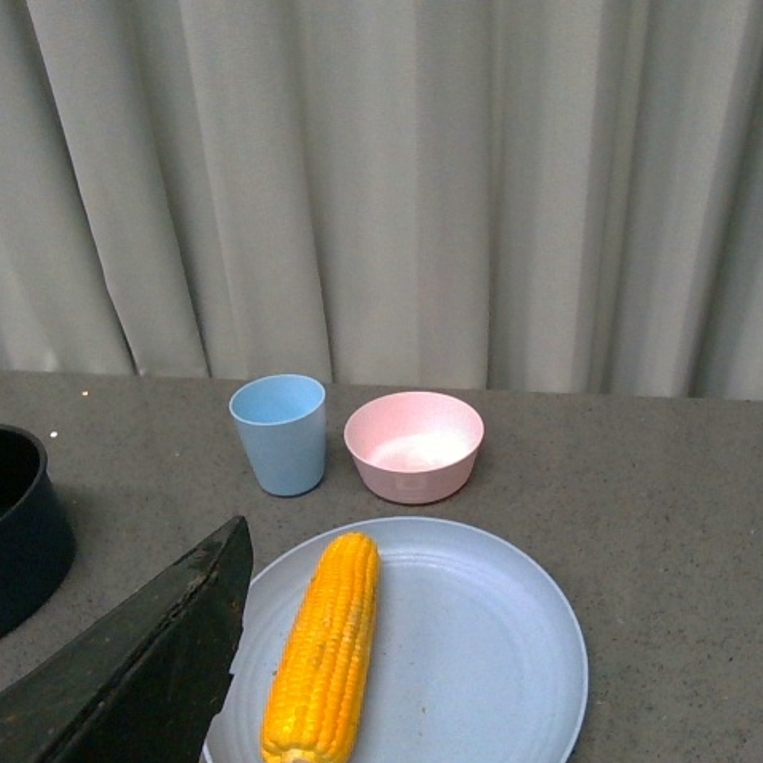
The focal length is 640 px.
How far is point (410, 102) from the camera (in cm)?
54.3
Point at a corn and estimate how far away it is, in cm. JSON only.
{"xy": [314, 708], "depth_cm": 32.0}
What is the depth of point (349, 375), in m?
0.724
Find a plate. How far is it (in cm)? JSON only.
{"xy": [477, 665], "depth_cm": 39.5}
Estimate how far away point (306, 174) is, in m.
0.607
